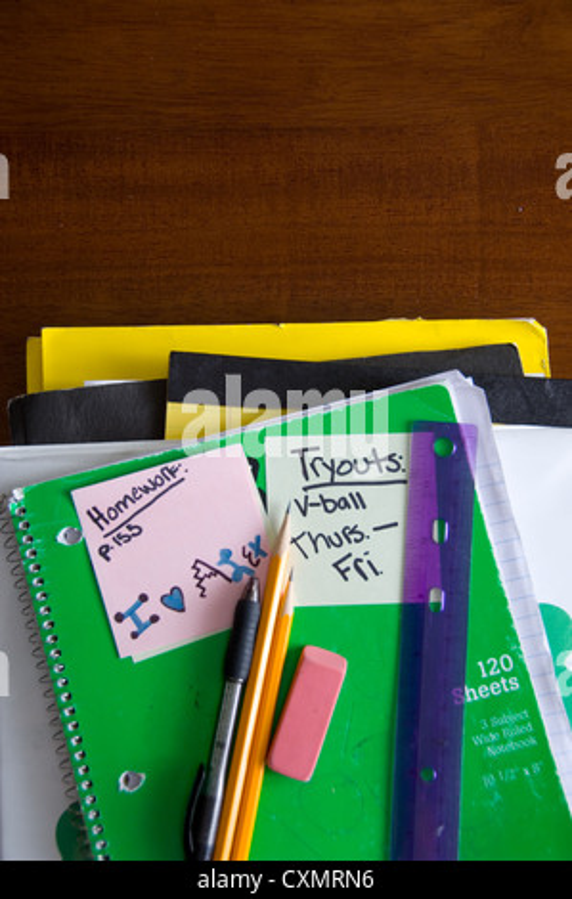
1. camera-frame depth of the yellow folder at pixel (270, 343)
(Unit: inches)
24.3 inches
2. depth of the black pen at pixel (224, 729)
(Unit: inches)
21.6 inches
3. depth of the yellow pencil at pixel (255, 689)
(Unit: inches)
21.6 inches
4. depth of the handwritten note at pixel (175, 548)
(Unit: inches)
22.3 inches
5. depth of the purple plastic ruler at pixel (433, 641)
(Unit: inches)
22.1 inches
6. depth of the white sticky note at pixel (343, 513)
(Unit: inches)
22.6 inches
